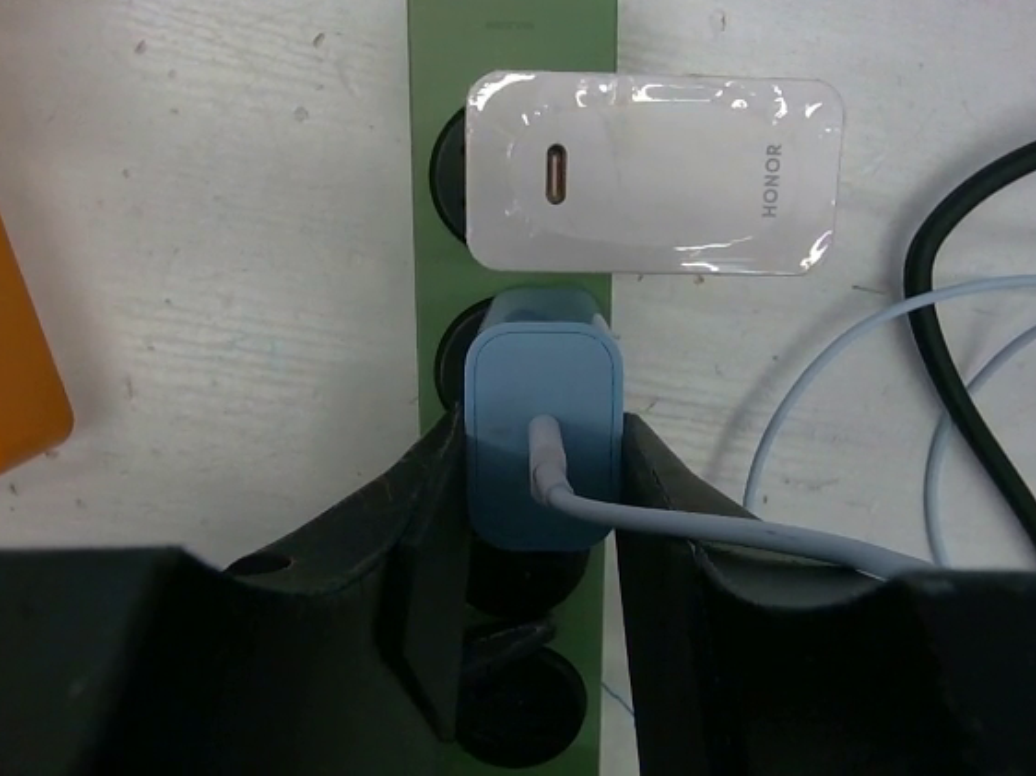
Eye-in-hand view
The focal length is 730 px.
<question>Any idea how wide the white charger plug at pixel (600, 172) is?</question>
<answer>about 2.8 cm</answer>
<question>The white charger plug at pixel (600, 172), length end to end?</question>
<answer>about 5.5 cm</answer>
